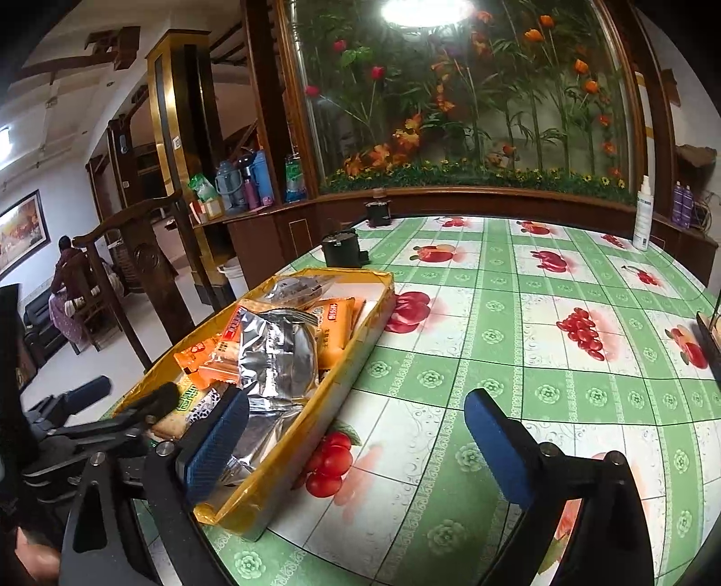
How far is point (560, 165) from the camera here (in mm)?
921

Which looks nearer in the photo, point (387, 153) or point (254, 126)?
point (387, 153)

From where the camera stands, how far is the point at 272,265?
162.4 cm

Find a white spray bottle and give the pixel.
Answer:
(642, 217)

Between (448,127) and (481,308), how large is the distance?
1186mm

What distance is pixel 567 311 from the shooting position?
0.258 meters

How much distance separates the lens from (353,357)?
215 mm

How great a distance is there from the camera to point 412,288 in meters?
0.365

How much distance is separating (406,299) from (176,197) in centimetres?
93.5

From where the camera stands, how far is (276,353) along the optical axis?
0.197m

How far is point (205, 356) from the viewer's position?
22.8cm

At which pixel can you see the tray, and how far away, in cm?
(289,451), 14.3 cm

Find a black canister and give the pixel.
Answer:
(343, 248)

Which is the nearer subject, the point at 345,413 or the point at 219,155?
the point at 345,413

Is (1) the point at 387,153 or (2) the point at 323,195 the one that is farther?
(2) the point at 323,195

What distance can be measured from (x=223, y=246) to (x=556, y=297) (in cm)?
219.0

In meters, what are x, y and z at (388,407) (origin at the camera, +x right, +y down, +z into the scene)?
(0.025, 0.076, 0.208)

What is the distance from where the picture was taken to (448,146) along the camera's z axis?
1.116 metres

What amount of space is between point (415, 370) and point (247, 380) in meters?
0.141

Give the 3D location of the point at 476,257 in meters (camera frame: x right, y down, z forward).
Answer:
(0.197, -0.088, 0.421)
